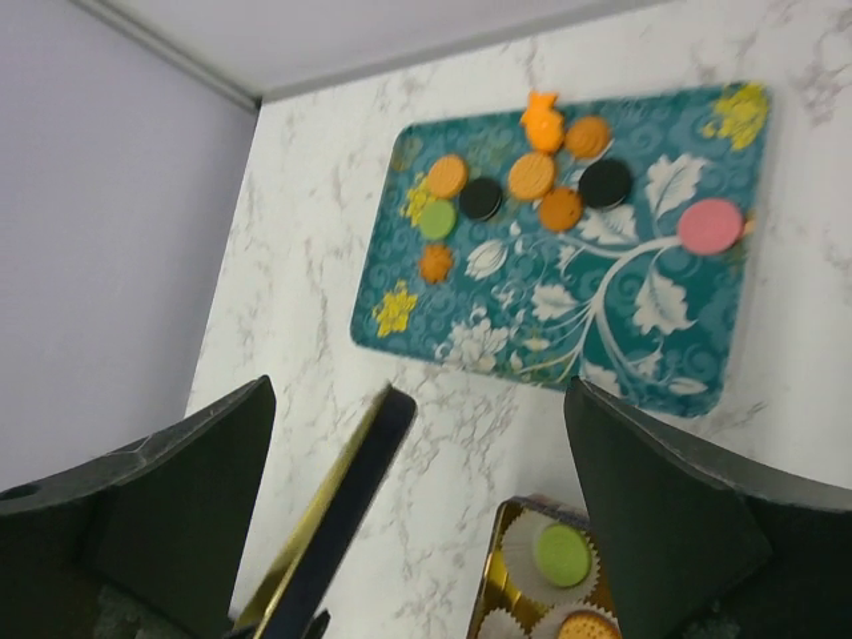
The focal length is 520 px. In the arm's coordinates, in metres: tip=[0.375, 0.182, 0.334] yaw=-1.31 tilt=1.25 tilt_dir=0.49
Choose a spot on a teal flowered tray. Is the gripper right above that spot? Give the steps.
Teal flowered tray: pixel (639, 334)
Spot straight below the gripper: (657, 449)
Error right in the image: about 0.000 m
Error up in the image: about 0.090 m
Image right, in the arm's axes = (cos(yaw), sin(yaw)) = (cos(-1.31), sin(-1.31)) = (0.258, -0.966)
Image up, in the arm's axes = (-sin(yaw), cos(yaw)) = (0.966, 0.258)
Move = error right * image right + error up * image up = 0.000 * (0.258, -0.966) + 0.090 * (0.966, 0.258) = (0.087, 0.023) m
New position = tip + move = (0.375, 0.182) + (0.087, 0.023) = (0.462, 0.205) m
Distance to move = sqrt(0.087^2 + 0.023^2) = 0.090 m
Lined up (within 0.02 m)? 0.090 >= 0.02, so no
